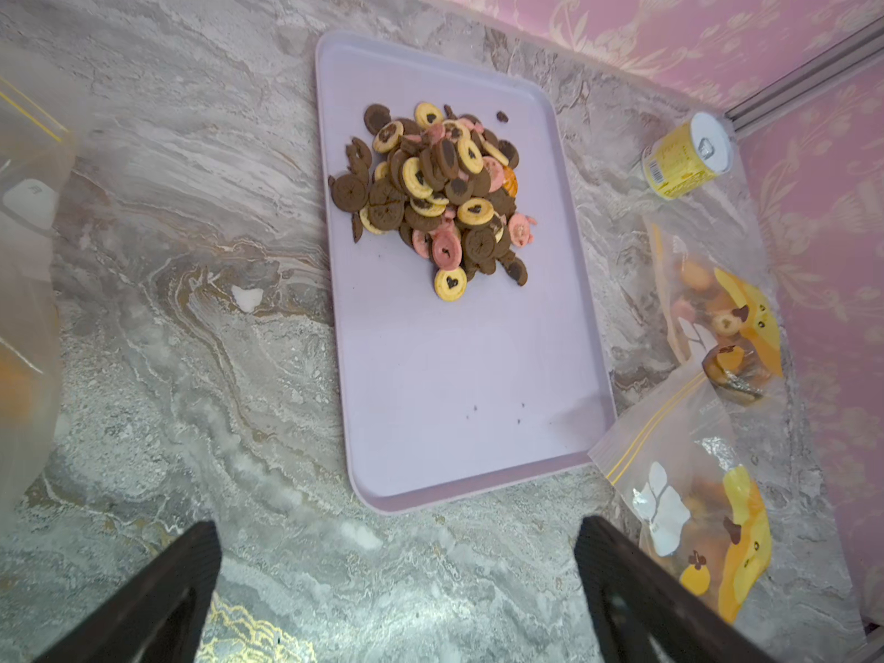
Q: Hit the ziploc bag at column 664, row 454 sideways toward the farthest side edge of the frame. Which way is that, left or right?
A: left
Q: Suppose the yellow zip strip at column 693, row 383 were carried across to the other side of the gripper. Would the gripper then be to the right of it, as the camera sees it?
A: yes
